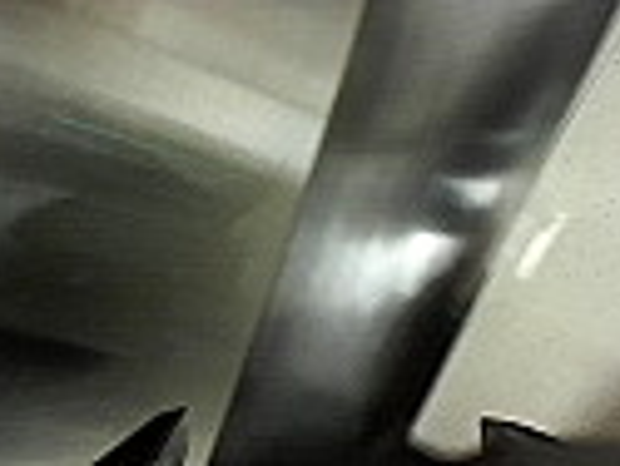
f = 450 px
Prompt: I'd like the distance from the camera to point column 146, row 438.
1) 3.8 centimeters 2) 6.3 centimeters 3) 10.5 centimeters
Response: 3

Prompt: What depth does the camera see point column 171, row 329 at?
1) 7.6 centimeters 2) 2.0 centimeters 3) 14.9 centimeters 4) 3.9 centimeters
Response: 3

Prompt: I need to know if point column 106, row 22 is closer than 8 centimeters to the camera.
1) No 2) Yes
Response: 1

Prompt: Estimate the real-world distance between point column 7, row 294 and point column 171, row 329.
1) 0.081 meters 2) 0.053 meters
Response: 2

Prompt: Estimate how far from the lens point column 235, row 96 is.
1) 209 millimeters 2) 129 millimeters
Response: 2

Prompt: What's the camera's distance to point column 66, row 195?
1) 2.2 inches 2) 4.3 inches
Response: 2

